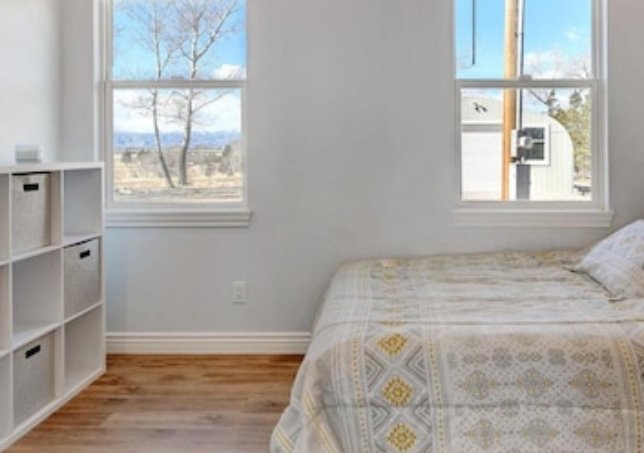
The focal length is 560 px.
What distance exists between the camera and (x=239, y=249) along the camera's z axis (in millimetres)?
3282

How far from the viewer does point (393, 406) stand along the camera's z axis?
71.7 inches

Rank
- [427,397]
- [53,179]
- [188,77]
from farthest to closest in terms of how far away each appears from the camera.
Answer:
[188,77] > [53,179] > [427,397]

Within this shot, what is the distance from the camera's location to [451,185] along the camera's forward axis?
3109 mm

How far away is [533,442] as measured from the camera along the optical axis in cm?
176

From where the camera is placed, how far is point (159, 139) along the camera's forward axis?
3.36m

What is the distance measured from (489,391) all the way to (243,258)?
1817 mm

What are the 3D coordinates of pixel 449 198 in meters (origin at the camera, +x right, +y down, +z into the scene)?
(0.73, -0.16, 3.12)

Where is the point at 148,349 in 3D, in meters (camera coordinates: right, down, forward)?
(-0.95, 0.67, 3.38)

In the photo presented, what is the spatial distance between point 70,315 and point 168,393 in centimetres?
60

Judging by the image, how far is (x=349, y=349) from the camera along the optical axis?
1.87m

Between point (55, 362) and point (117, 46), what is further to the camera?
point (117, 46)

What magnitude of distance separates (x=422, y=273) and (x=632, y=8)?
6.26ft

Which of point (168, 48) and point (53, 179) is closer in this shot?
point (53, 179)

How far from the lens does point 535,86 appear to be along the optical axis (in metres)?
3.06

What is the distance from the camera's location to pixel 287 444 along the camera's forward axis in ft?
5.97

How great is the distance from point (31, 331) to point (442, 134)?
86.1 inches

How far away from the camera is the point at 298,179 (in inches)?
126

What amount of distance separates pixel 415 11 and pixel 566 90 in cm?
99

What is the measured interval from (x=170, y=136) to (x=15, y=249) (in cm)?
112

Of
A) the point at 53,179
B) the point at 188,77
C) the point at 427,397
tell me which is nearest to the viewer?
the point at 427,397

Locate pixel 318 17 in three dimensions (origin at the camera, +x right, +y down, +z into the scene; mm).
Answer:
(-15, -1175, 3069)
